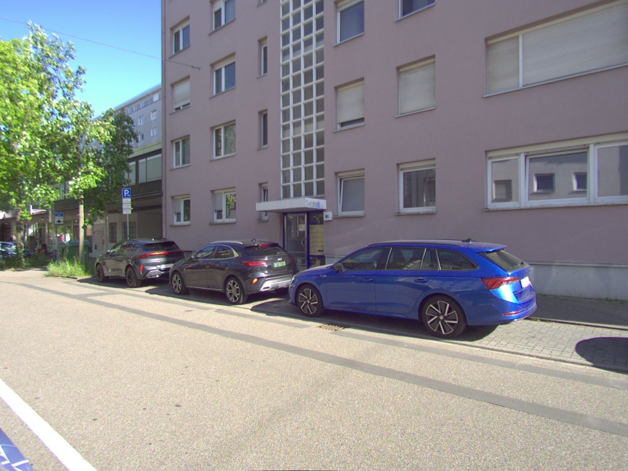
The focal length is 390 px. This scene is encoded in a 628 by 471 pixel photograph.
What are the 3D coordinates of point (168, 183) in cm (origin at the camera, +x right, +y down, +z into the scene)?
(-730, -258, 1945)

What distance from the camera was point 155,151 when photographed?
2437 centimetres

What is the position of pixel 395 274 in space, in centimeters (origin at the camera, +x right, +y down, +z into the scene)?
(136, 63, 663)

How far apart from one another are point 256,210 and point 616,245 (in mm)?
11034

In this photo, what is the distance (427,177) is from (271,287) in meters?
7.84

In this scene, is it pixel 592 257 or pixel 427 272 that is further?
pixel 592 257

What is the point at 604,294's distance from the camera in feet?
27.6

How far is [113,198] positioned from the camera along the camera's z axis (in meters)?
20.3

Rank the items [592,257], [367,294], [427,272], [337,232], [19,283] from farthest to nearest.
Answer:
[19,283] → [337,232] → [592,257] → [367,294] → [427,272]

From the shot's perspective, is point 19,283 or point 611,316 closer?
point 611,316

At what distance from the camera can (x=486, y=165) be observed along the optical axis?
9899mm

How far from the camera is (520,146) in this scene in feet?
31.3

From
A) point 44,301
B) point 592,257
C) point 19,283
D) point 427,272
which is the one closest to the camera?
point 427,272

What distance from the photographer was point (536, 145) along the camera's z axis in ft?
30.7

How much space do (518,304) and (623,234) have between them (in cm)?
443

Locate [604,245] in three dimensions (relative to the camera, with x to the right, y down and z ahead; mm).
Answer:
(6016, 201, 8374)

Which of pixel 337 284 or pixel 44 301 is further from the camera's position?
pixel 44 301

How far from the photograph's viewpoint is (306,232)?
15.6 meters

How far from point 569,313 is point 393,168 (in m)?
5.79

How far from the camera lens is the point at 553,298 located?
8938 millimetres

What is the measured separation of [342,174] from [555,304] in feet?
23.1

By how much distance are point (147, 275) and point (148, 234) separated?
1753 centimetres

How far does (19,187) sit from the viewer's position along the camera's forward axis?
66.5 ft
